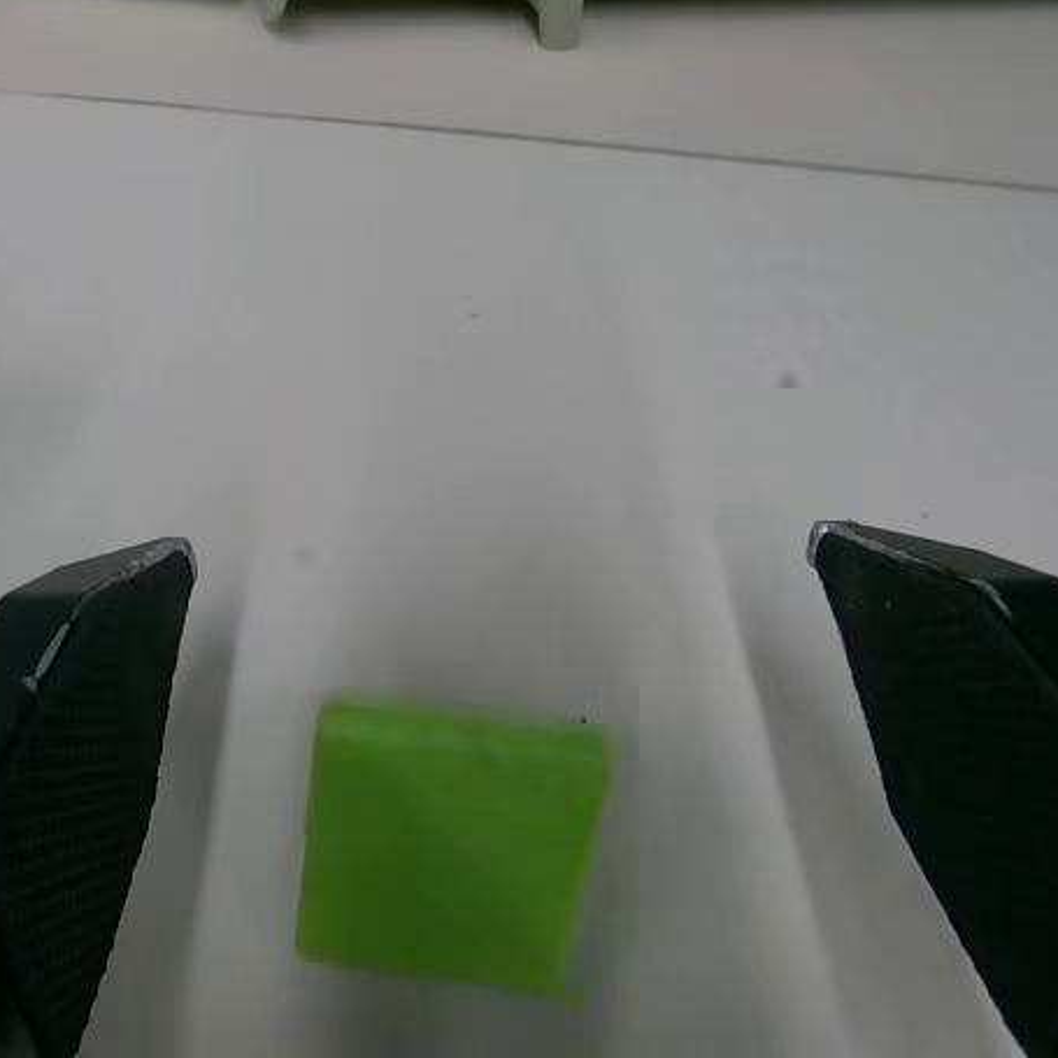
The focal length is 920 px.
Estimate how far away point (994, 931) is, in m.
0.07
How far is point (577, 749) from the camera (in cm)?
9.3
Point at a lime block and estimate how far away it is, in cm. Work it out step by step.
Location: (449, 845)
Opposite edges: (304, 823), (590, 863)
Apparent size = sqrt((590 - 304)^2 + (863 - 823)^2) = 289 px
True size: about 2.9 cm
Depth = focal length * true size / apparent size = 920 * 2.9 / 289 = 9.2 cm
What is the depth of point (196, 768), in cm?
10.6
